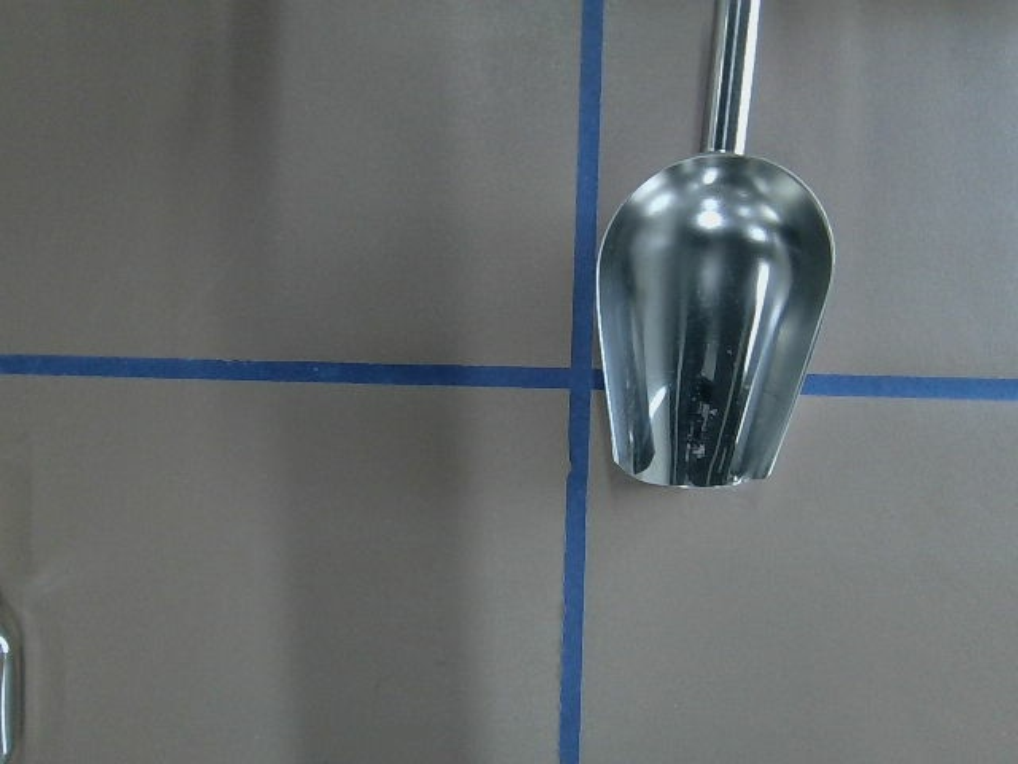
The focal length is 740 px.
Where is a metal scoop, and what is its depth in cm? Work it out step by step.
Location: (713, 319)
Edge pixels: (612, 222), (832, 269)
Size in pixels = sqrt((832 - 612)^2 + (269 - 222)^2) = 225 px
True size ≈ 9.4 cm
Depth = focal length * true size / size in pixels = 740 * 9.4 / 225 = 30.9 cm
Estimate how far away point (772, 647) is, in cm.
34.9
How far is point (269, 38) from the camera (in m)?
0.354
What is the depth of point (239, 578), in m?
0.359
